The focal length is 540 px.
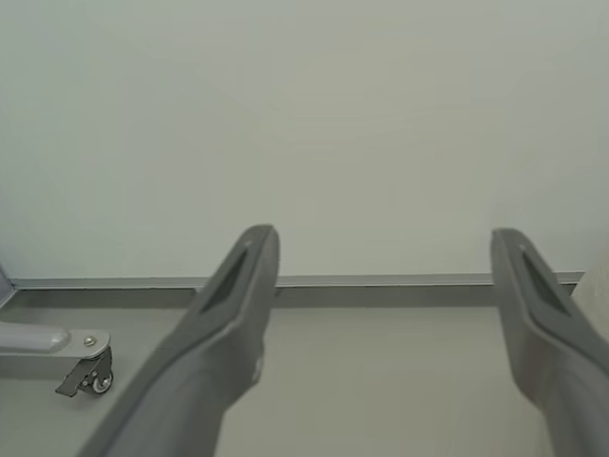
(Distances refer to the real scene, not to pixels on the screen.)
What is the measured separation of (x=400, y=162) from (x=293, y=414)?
332 millimetres

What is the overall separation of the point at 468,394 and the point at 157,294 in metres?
0.519

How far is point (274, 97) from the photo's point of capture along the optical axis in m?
0.605

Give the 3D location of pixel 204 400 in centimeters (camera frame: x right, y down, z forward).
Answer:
(-1.4, 2.4, 7.8)

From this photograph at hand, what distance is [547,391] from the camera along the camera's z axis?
7.8cm

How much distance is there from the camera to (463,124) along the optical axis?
1.898 ft

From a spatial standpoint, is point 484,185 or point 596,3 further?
point 484,185

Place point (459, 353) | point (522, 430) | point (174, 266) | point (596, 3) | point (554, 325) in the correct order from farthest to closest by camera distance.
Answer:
point (174, 266) > point (459, 353) > point (522, 430) > point (596, 3) > point (554, 325)

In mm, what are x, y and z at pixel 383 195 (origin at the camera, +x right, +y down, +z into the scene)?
(98, -41, 654)

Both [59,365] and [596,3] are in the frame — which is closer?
[596,3]

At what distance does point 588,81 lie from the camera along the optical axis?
52.3 centimetres

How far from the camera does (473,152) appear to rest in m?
0.597

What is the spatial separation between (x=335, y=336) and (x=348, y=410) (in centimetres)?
12.4

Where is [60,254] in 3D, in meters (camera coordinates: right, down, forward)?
(-0.352, 0.036, 0.817)

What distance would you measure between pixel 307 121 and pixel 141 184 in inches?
9.60

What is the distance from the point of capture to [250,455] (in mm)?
632

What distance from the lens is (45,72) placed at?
0.644 meters

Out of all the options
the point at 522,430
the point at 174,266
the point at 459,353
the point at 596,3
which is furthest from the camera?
the point at 174,266

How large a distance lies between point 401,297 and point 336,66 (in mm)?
375

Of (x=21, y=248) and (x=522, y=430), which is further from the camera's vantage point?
(x=21, y=248)

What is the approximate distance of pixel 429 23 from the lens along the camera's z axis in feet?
1.719

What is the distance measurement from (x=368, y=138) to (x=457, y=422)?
0.345 metres

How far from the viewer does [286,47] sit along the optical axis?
56.8cm
